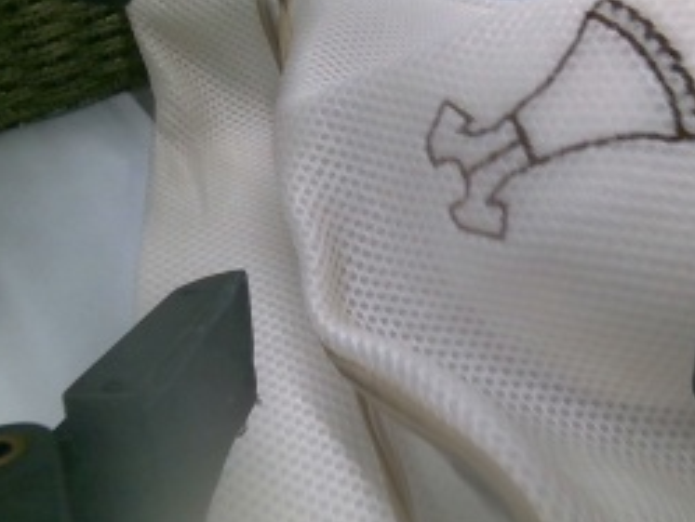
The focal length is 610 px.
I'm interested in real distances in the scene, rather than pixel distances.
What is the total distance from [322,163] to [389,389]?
0.231ft

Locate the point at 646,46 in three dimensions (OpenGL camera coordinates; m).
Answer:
(0.073, 0.053, -0.141)

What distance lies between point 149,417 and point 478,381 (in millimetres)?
118

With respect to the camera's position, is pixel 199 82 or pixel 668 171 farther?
pixel 199 82

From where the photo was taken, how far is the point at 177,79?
0.290 m

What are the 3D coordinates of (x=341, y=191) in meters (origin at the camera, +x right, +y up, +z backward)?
(-0.001, 0.021, -0.184)

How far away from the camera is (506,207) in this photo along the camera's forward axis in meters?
0.160

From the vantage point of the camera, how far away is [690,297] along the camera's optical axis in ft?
0.453

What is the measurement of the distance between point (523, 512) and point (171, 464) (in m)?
0.103

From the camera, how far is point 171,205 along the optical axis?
0.262m

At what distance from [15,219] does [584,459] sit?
0.777ft

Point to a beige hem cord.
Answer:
(445, 448)

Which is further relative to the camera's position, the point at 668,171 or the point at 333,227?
the point at 333,227

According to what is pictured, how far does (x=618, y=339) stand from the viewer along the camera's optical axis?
0.157 meters

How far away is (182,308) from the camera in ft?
0.297

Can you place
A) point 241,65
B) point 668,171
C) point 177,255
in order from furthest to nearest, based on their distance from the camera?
point 241,65, point 177,255, point 668,171

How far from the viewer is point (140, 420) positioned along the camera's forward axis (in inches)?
2.68

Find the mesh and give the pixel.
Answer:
(668, 280)

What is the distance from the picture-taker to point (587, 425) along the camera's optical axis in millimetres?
162
